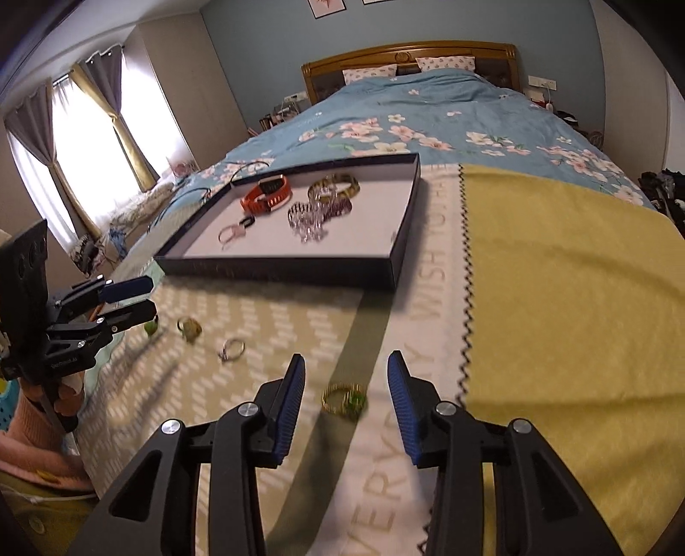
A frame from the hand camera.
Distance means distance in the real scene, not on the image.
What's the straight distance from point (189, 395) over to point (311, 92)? It comes to 2561 mm.
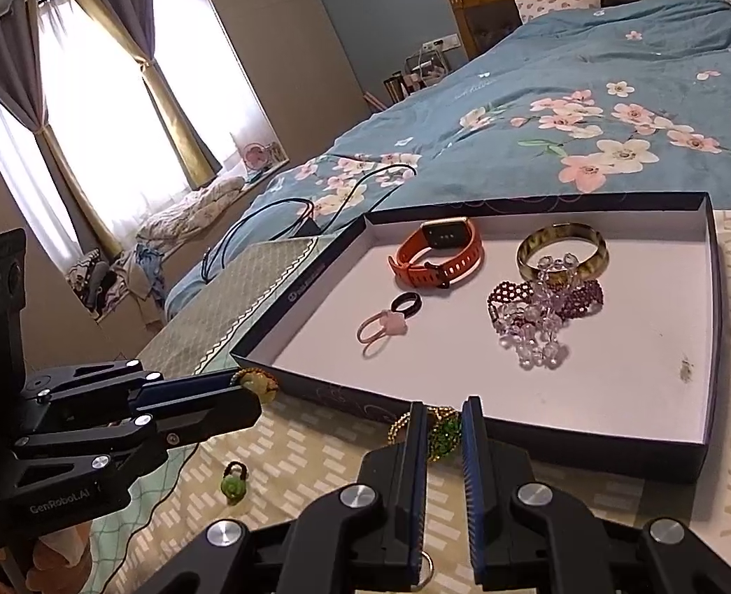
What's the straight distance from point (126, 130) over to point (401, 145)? It comes to 1957 mm.
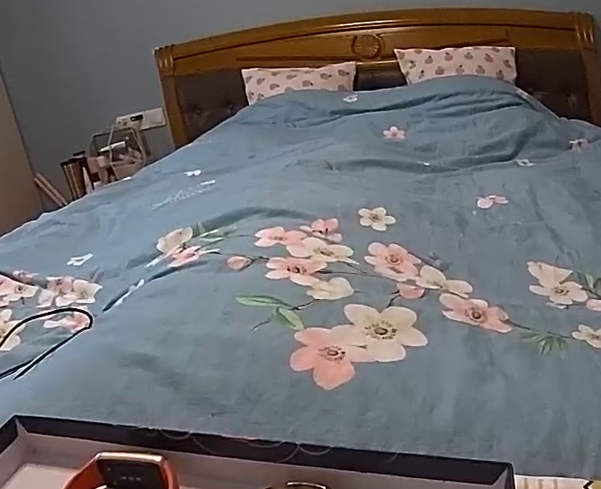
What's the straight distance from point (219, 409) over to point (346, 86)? It comes to 1759 mm.
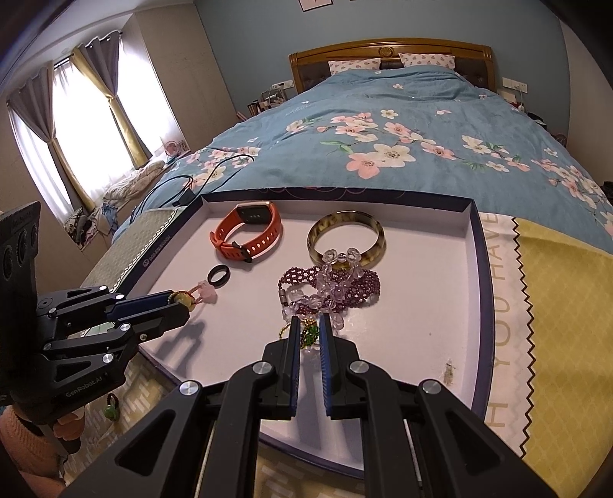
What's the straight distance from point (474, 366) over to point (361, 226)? It comes to 141 mm.
